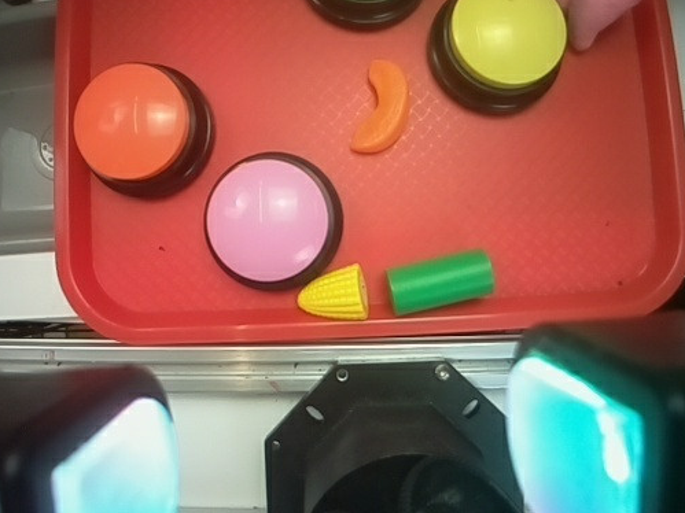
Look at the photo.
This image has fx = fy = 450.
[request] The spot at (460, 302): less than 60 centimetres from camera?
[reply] yes
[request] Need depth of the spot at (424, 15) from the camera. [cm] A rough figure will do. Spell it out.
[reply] twenty-nine centimetres
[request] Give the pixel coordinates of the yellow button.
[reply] (507, 30)
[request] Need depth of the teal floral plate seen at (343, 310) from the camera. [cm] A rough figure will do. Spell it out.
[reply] not in view
